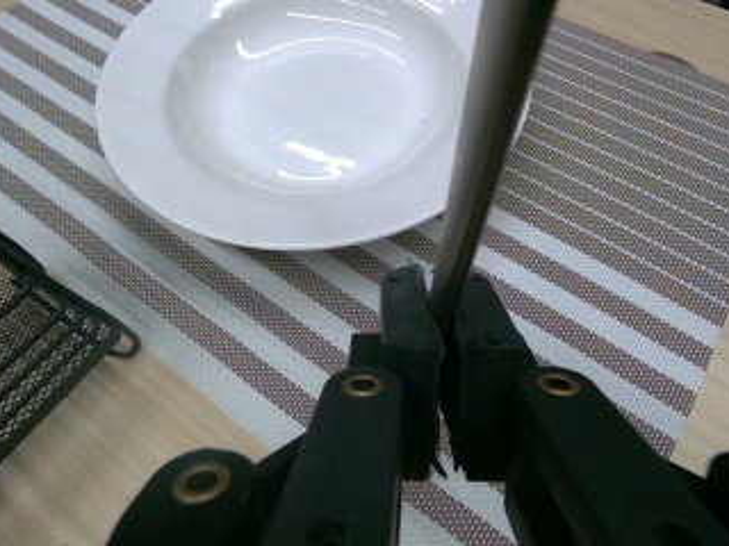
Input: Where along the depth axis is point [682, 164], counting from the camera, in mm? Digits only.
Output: 248
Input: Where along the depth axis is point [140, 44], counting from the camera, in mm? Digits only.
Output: 261
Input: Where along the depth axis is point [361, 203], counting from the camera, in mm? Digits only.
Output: 213
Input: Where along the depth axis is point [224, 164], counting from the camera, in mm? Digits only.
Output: 247
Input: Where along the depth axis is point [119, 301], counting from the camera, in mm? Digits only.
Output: 230
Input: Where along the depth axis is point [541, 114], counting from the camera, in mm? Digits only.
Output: 269
